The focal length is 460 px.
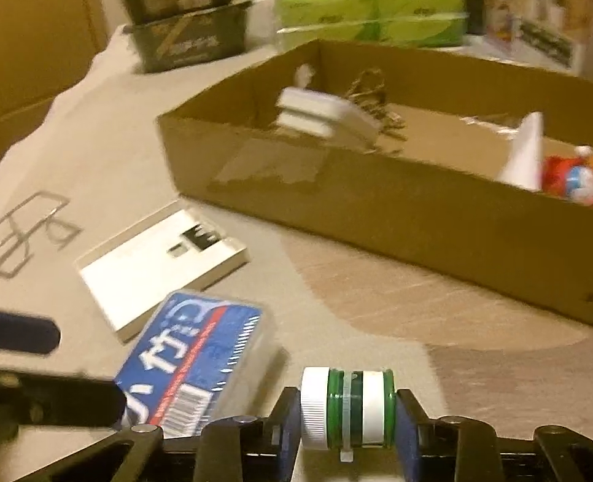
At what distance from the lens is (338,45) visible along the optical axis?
42.0cm

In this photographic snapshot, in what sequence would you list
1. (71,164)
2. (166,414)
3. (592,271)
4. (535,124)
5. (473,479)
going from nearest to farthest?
(473,479), (166,414), (592,271), (535,124), (71,164)

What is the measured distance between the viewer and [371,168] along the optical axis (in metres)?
0.22

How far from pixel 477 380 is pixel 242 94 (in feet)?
0.94

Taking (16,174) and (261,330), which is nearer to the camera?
(261,330)

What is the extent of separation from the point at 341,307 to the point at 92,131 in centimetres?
41.4

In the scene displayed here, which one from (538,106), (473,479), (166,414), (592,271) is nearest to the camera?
(473,479)

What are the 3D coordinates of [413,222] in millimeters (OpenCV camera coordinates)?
(59, -10, 228)

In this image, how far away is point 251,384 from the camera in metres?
0.19

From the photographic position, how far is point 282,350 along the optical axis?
0.701ft

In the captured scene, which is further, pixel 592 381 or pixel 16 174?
pixel 16 174

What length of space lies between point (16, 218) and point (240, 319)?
0.972ft

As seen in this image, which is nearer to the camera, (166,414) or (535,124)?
(166,414)

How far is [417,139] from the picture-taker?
0.36 metres

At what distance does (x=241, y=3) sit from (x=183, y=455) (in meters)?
0.68

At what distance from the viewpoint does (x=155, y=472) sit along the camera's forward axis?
78 mm

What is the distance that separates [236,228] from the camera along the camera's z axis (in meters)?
0.30

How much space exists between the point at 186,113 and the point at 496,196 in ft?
0.74

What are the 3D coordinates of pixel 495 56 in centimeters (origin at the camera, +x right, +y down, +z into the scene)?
(26.2, -26.0, 55.1)

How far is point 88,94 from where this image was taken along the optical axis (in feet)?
2.07

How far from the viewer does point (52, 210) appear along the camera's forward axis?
14.23 inches

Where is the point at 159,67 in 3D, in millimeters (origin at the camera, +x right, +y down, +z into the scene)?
(-215, -270, 657)

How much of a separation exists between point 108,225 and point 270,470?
0.920 feet
